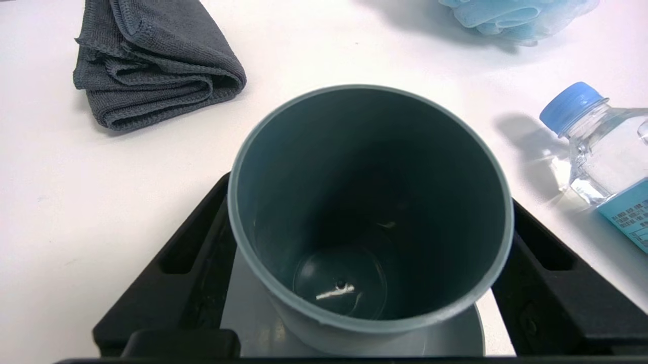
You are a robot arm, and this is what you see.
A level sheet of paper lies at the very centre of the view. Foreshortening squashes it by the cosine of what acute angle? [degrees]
32 deg
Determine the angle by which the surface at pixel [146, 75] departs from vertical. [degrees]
84 deg
